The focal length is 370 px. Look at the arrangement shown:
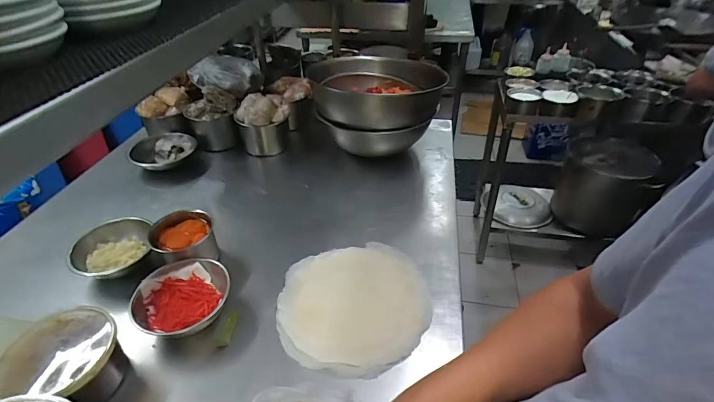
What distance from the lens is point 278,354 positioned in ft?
2.018

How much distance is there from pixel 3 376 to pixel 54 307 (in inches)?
10.88

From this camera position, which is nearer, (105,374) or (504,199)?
(105,374)

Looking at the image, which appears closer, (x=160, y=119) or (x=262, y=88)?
(x=160, y=119)

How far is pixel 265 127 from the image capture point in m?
1.015

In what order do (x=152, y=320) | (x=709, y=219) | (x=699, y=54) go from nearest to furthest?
(x=709, y=219) → (x=152, y=320) → (x=699, y=54)

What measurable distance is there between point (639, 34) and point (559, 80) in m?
0.807

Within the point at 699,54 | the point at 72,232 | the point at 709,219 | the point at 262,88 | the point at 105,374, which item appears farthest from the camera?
the point at 699,54

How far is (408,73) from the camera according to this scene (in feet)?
3.738

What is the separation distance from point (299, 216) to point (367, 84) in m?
0.505

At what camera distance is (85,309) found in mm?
583

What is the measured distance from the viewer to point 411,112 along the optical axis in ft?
3.030

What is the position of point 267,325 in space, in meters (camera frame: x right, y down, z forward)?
(-0.158, 0.222, 0.663)

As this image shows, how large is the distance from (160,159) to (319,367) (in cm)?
74.0

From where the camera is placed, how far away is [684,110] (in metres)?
1.310

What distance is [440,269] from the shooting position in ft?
2.452

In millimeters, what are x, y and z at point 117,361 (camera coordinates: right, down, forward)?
(-379, 253, 589)

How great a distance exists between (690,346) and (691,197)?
120 millimetres

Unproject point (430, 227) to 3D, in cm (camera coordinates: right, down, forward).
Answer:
(16.8, 6.0, 85.2)

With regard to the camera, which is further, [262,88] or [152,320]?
[262,88]

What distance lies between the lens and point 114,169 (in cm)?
94.2

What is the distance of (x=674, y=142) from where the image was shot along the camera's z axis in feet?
4.500

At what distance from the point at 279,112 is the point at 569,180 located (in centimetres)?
124.7
